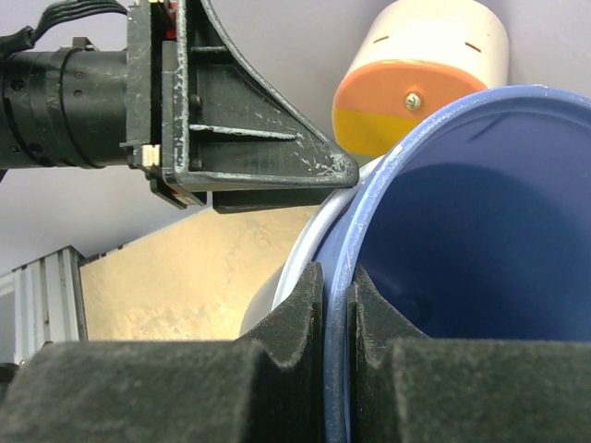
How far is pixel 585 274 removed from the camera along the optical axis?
192 millimetres

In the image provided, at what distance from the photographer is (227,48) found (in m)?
0.181

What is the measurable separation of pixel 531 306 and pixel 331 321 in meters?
0.163

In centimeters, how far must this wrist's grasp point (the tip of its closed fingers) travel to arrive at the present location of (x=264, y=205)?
9.2

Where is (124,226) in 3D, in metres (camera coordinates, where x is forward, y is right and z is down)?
(0.743, -0.301, 0.010)

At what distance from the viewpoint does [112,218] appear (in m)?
0.719

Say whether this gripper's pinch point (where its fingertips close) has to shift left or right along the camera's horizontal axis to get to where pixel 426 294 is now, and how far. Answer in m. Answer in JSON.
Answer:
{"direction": "right", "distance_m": 0.063}

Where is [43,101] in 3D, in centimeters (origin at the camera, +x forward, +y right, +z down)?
(19.0, -11.1, -5.4)

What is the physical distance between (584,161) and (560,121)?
0.091 ft

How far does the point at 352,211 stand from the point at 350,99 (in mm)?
424

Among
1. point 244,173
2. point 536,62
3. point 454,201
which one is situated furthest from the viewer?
point 536,62

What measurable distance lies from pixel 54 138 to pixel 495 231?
0.226 m

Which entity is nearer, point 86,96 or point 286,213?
point 86,96

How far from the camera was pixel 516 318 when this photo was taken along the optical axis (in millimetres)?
214

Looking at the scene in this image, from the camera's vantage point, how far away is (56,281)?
0.692 m

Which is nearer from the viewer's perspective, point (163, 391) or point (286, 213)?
point (163, 391)

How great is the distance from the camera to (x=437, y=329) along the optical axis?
0.229 m

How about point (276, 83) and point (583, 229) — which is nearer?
point (583, 229)

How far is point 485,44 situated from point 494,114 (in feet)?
1.312

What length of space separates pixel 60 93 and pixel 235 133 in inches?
3.16

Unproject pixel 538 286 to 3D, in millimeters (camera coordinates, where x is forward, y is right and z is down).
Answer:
(207, 135, 36)

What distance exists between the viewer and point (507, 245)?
21.0cm

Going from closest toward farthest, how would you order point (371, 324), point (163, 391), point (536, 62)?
point (163, 391)
point (371, 324)
point (536, 62)

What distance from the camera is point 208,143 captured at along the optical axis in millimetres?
186

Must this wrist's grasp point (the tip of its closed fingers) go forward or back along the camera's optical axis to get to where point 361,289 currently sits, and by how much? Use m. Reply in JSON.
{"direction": "back", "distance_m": 0.040}

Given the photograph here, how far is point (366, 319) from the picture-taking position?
0.288 feet

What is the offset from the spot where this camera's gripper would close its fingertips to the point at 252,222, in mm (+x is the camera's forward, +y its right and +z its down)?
(533, -85, -15)
